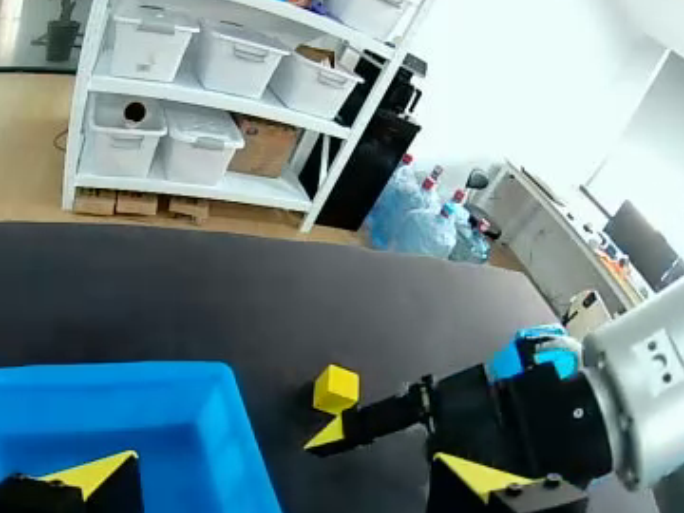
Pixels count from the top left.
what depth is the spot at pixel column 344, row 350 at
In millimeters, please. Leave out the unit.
408
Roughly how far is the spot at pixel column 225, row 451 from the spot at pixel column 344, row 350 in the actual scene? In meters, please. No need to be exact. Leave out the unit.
0.20
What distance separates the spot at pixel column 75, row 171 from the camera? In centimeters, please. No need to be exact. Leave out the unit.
123
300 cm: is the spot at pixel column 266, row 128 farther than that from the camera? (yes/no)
No.
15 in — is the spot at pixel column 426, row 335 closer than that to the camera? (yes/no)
No.
